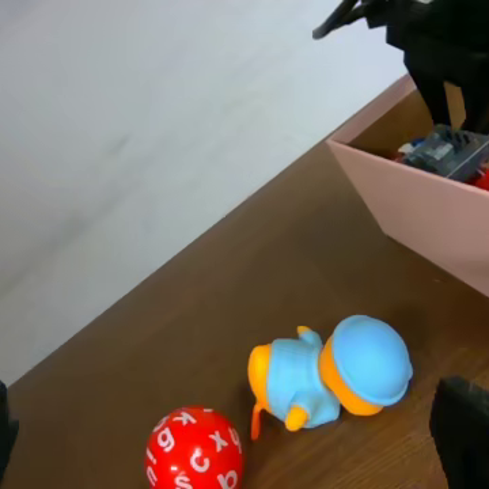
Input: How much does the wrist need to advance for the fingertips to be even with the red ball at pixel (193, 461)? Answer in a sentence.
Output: The red ball at pixel (193, 461) lies ahead of the gripper tips, along the gripper axis, by 0.107 m.
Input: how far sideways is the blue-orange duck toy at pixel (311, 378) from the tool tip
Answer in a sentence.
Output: The lateral shift required before the jaws line up with the blue-orange duck toy at pixel (311, 378) is 0.054 m to the right.
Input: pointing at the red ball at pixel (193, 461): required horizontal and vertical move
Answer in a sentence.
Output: To face the red ball at pixel (193, 461) head-on, the hand should translate 0.019 m to the left and 0.158 m down.
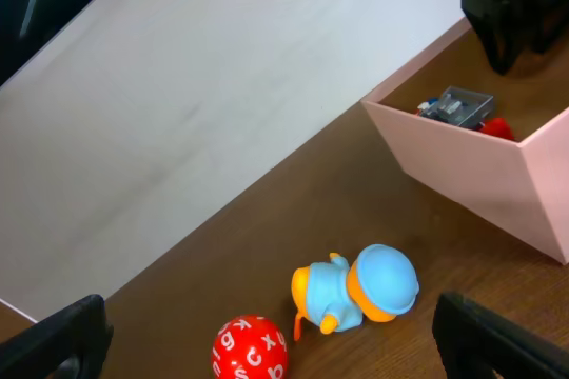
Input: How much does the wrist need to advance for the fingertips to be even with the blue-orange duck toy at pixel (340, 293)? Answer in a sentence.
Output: The blue-orange duck toy at pixel (340, 293) lies ahead of the gripper tips, along the gripper axis, by 0.141 m.
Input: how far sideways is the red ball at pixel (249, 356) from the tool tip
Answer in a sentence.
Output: The lateral shift required before the jaws line up with the red ball at pixel (249, 356) is 0.019 m to the left.
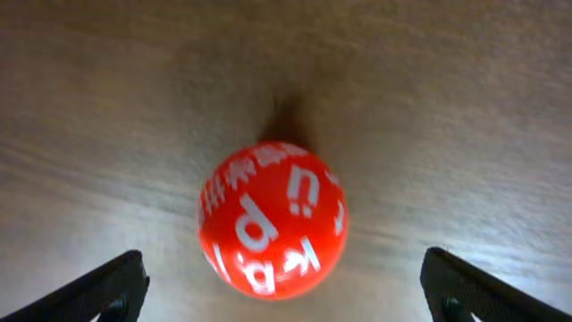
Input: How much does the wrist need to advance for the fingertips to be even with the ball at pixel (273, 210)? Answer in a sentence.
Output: The ball at pixel (273, 210) lies ahead of the gripper tips, along the gripper axis, by 0.011 m.
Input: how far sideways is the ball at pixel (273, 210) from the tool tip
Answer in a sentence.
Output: The lateral shift required before the jaws line up with the ball at pixel (273, 210) is 0.004 m to the left.
